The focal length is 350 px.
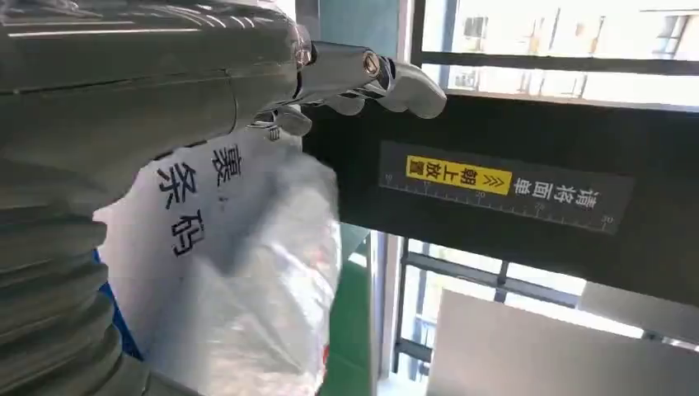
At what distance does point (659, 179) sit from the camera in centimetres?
25.1

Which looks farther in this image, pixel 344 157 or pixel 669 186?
pixel 344 157

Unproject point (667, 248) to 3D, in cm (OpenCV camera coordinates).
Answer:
(23.4, 3.7, 26.3)

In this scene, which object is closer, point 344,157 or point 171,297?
point 171,297

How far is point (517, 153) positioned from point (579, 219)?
0.073 meters

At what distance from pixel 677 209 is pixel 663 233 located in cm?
2.0

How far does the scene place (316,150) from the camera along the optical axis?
0.356 m

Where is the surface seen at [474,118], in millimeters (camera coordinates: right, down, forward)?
(97, -67, 288)

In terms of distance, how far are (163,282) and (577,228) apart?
31.6 centimetres

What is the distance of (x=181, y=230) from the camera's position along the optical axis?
0.245 m

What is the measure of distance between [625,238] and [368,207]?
216 mm

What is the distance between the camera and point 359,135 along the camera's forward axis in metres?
0.332

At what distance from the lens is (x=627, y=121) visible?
24.8cm

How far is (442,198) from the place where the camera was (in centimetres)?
32.2

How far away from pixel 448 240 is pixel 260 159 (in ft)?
0.618

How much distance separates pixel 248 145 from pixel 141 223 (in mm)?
105

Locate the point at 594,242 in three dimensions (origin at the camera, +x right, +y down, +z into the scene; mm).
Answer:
(193, 34, 282)

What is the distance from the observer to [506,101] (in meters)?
0.275

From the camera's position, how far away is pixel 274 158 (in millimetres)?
324

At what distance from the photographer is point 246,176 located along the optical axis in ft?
0.973
